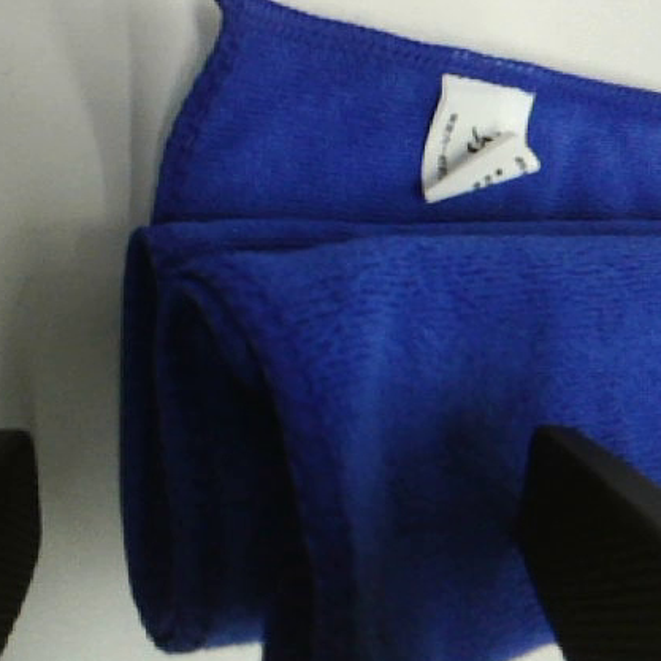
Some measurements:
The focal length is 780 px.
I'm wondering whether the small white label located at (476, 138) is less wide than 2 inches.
Yep.
